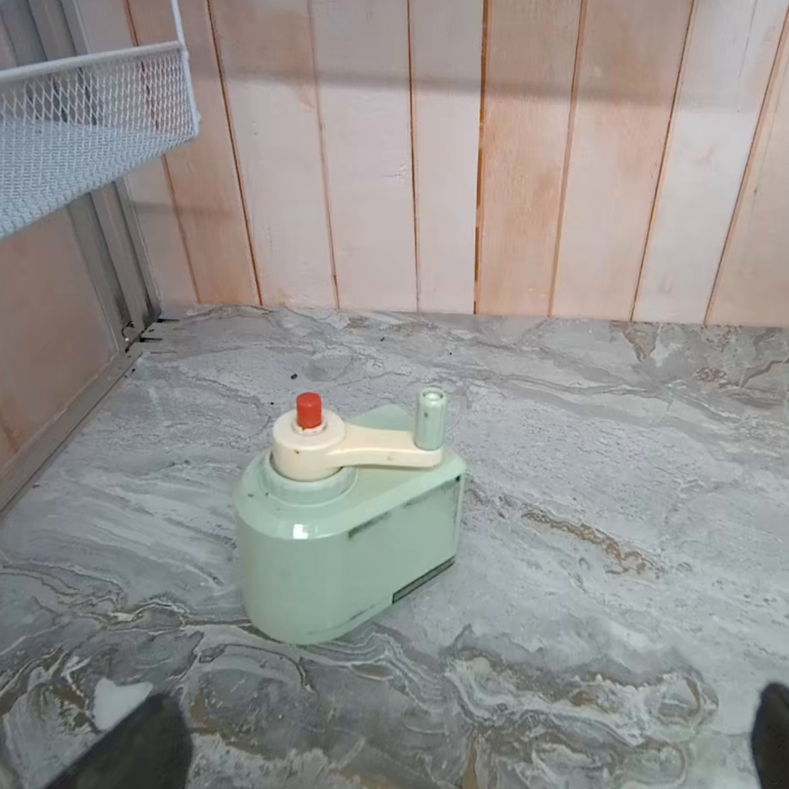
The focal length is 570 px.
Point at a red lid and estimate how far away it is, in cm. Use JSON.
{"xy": [310, 410], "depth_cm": 19.6}
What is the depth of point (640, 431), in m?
0.35
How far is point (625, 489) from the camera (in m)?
0.30
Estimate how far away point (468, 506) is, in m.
0.29
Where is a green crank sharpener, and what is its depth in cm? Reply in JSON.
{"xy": [349, 498], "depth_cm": 20.4}
